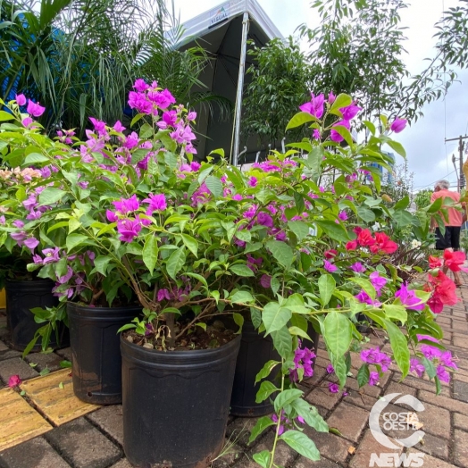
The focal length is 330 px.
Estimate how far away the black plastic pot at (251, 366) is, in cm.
126.2
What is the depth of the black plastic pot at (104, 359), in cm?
129.2
